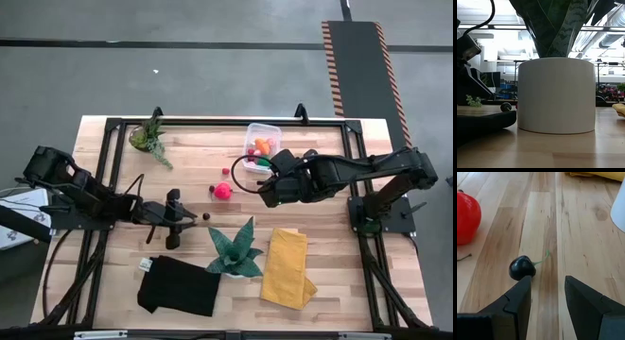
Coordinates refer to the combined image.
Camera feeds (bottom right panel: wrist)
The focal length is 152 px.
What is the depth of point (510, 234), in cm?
19.3
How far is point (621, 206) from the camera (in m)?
0.190
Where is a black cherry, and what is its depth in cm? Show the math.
Location: (522, 267)
Edges: (527, 256), (532, 276)
Span in the image = sqrt((532 - 527)^2 + (276 - 256)^2) = 21 px
Actual span: about 2.0 cm
Distance from the camera = focal length * actual span / span in the image = 152 * 2.0 / 21 = 14.5 cm
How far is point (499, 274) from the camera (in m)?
0.156
